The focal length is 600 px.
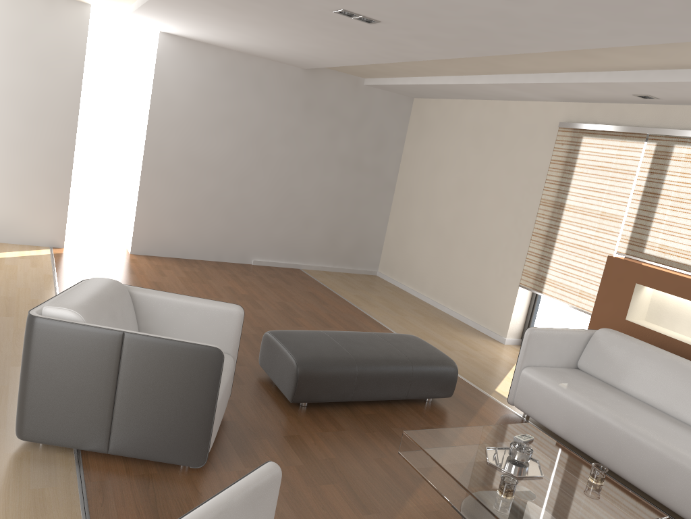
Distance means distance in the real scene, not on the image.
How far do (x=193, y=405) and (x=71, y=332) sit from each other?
64cm

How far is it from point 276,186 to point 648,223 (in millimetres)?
4325

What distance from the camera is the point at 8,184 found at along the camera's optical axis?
6.23m

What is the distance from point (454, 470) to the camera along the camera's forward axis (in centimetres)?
279

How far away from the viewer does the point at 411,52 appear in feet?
15.9

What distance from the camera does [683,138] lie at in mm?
4752

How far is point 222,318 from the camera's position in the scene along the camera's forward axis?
3.43 metres

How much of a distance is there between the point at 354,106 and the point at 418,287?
8.18 feet

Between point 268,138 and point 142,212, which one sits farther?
point 268,138

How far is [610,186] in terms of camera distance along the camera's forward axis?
5.31 m

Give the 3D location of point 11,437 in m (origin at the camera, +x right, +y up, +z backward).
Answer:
(-1.61, -0.86, -2.88)

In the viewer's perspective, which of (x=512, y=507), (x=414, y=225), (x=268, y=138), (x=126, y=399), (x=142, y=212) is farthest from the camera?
(x=414, y=225)

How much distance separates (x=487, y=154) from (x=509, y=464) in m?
4.49

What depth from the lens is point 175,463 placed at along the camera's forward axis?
2.84m

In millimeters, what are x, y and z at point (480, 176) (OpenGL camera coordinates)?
(1542, 947, -6855)

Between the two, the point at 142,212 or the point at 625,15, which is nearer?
the point at 625,15

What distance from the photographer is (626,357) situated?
4291 mm

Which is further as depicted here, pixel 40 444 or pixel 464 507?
pixel 40 444

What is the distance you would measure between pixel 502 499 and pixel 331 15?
3.17 meters

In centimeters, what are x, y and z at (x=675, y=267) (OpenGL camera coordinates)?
(261, -6, -472)

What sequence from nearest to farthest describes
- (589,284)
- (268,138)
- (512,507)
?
(512,507)
(589,284)
(268,138)

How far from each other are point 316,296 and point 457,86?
2.72 m

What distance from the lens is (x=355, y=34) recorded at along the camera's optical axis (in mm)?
4562
